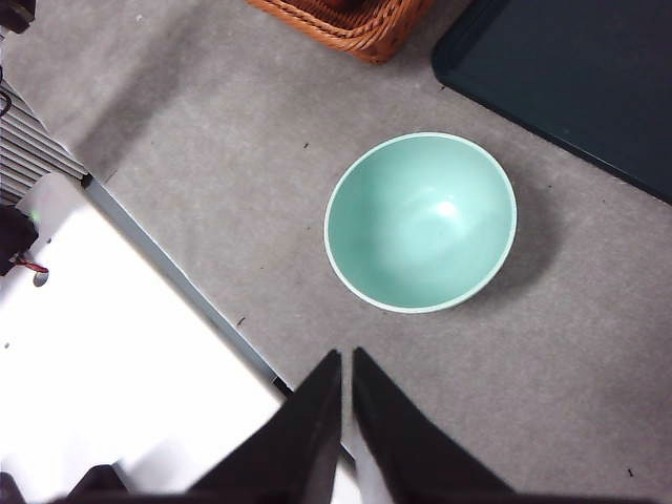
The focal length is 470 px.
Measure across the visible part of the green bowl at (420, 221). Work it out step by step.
Actual size: about 11.7 cm
Opposite edges: (324, 222), (516, 222)
Apparent size = 516 - 324 = 192 px
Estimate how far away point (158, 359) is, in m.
0.385
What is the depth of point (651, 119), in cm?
31.6
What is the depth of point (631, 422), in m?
0.270
